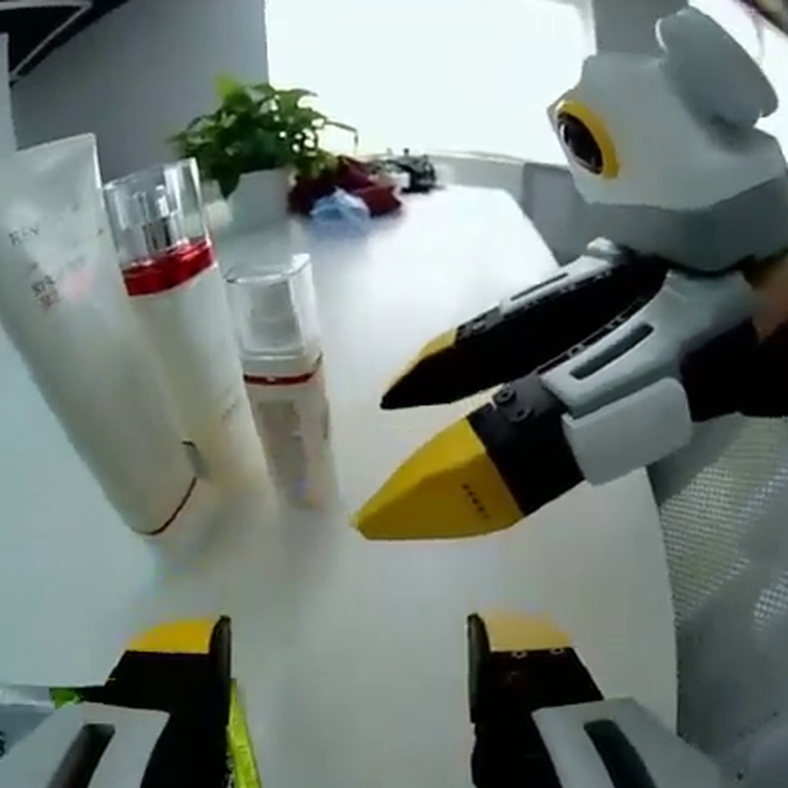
From the small white bottle at (273, 307), in which camera directions and by how much does the potted green plant at (256, 141) lie? Left/right, up/down, forward/back please. [centimetres] Use signs: + is right and down and forward.
(-13.4, -54.2, 46.5)

Can you confirm whether the small white bottle is wider than 1.2cm?
Yes

